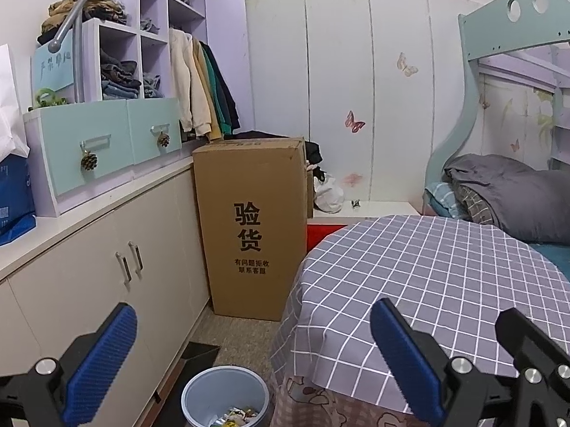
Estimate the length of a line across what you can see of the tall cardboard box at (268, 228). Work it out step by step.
Real size ≈ 45.6 cm
Opposite edges: (201, 233), (305, 226)
Size in the image = √((305 − 201)² + (233 − 226)²) = 104 px
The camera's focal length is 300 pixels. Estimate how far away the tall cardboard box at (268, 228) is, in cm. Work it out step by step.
Distance = focal length × real size ÷ size in the image = 300 × 45.6 ÷ 104 = 131.5 cm
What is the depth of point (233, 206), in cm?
121.6
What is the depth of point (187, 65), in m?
1.206
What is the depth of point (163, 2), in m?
1.058
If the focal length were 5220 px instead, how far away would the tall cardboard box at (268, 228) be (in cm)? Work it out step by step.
Distance = focal length × real size ÷ size in the image = 5220 × 45.6 ÷ 104 = 2288.8 cm
